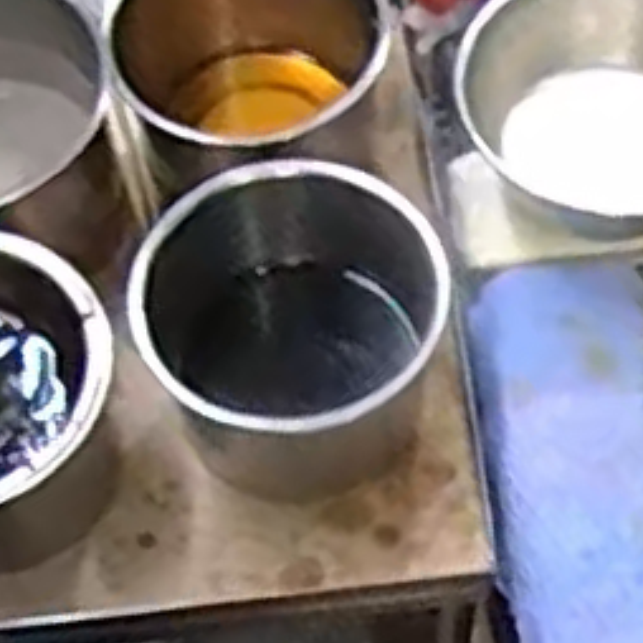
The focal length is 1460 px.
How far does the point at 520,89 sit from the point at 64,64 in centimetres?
28.1

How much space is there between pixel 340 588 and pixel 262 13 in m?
0.367

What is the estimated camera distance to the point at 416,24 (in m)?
0.925

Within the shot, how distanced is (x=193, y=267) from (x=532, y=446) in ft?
0.678

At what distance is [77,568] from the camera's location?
78.8 centimetres

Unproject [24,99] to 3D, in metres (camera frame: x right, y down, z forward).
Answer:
(-0.179, -0.133, 0.913)

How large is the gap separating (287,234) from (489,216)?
4.71 inches

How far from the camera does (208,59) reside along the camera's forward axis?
0.929 metres

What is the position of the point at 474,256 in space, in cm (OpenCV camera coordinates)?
(8.7, -3.7, 83.6)

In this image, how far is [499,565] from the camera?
30.43 inches

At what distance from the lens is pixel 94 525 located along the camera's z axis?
797mm

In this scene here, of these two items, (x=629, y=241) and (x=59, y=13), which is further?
(x=59, y=13)

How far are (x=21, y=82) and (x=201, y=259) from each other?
19.7 cm

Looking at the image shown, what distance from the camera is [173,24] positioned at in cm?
89.6

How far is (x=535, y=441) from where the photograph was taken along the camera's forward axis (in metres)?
0.777

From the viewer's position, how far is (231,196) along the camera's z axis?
77.7 cm

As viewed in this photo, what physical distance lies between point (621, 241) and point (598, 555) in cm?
18.3

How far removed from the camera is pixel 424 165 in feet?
3.022

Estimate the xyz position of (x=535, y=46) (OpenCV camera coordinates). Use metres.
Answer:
(0.117, -0.149, 0.806)
